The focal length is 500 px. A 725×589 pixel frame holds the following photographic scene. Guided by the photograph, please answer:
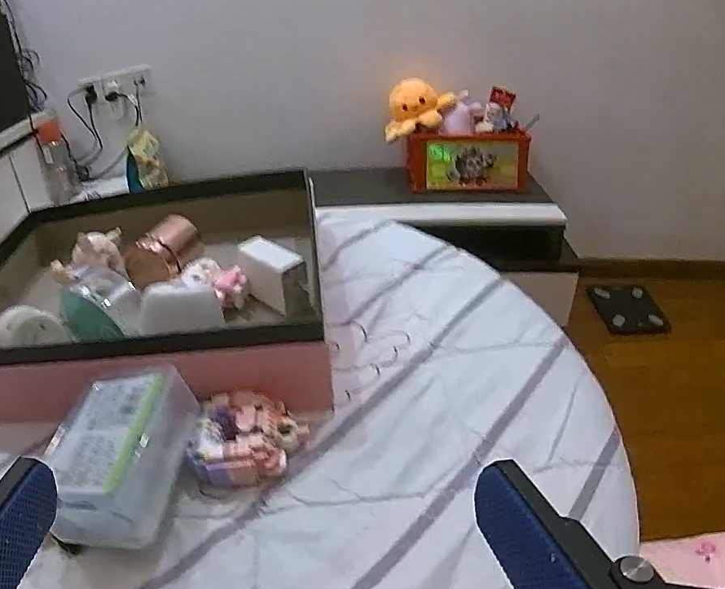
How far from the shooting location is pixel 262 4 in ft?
4.050

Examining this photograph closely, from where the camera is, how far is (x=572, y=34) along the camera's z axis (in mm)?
1292

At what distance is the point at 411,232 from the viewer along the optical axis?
44.6 cm

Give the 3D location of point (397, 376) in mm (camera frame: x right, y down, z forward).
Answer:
(21, 48, 295)

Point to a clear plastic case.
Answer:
(121, 456)

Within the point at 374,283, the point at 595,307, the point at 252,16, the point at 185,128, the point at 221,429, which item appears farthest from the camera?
the point at 595,307

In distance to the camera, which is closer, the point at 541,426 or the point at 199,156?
the point at 541,426

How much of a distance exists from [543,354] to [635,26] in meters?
1.516

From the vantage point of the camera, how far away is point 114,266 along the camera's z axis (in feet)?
1.267

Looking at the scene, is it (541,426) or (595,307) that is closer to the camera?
(541,426)

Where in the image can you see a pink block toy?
(243, 436)

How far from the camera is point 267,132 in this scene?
4.734 feet

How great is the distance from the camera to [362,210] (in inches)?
48.90

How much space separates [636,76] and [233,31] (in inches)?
49.73

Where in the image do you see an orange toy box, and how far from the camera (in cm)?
(467, 159), 128.3 cm

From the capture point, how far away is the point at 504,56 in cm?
133.7

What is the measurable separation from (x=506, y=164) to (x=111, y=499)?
1.296 meters

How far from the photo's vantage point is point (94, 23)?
1205 mm

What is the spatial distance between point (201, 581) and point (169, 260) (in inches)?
9.66

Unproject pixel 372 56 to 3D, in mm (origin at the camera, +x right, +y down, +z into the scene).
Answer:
(54, -681, 1336)
